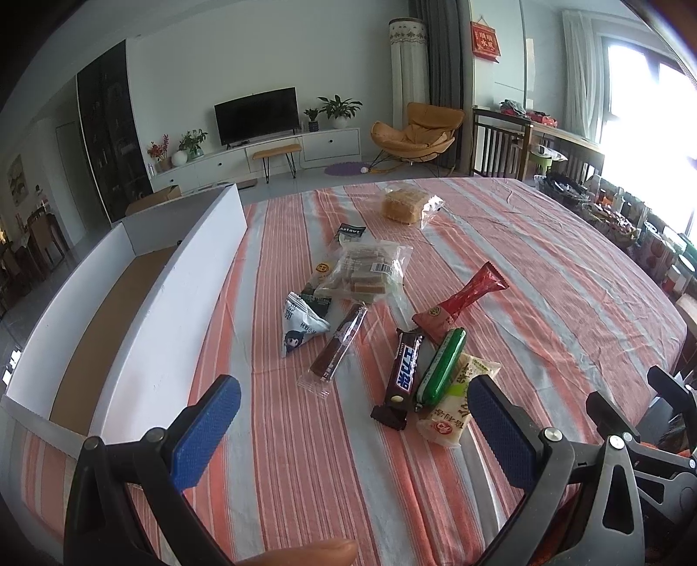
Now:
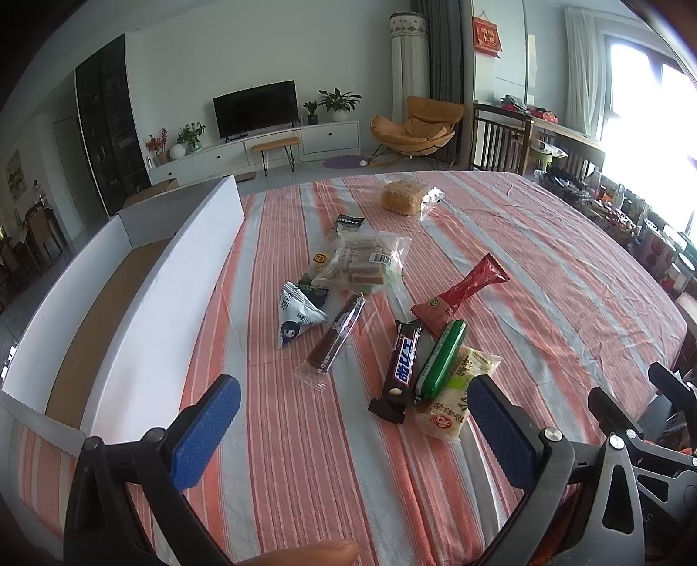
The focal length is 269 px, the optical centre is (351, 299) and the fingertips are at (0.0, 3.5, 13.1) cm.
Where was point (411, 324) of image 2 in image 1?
[412, 333]
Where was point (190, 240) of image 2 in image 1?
[194, 249]
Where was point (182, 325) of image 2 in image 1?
[187, 333]
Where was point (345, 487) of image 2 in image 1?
[348, 492]
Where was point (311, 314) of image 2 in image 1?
[314, 324]
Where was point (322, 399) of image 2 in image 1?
[326, 407]
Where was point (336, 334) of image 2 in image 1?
[338, 343]
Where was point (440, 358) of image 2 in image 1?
[441, 365]
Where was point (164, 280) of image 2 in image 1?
[169, 289]
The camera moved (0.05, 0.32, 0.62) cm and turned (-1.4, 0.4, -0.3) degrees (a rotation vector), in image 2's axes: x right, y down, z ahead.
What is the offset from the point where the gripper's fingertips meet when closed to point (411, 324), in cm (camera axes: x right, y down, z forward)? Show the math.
In image 1: (412, 333)
Lens distortion: small
With the camera's turn undone = (412, 333) rotated by (1.4, -0.4, 0.3) degrees = (410, 327)
Shift in y = 327 − 324 = 3 px, too small to triangulate
Depth by eye ≈ 26.3 cm
Right of the camera = (x − centre x) × depth / focal length = (411 − 351) × 26.3 / 269 = 5.9 cm
Down from the camera = (y − centre y) × depth / focal length = (324 − 299) × 26.3 / 269 = 2.4 cm
Offset = (right, down, depth) − fingertips = (5.9, 2.4, 26.3) − (0.0, 3.5, 13.1) = (5.9, -1.1, 13.2) cm
Would closing now pinch that exact spot? no
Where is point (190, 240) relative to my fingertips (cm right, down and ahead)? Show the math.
In image 1: (194, 249)
Lens distortion: too large to triangulate
Depth by eye ≈ 27.8 cm
Right of the camera ≈ -19.6 cm
Down from the camera ≈ -7.2 cm
Offset = (right, down, depth) − fingertips = (-19.6, -7.2, 27.8) − (0.0, 3.5, 13.1) = (-19.6, -10.7, 14.7) cm
Would closing now pinch that exact spot? no
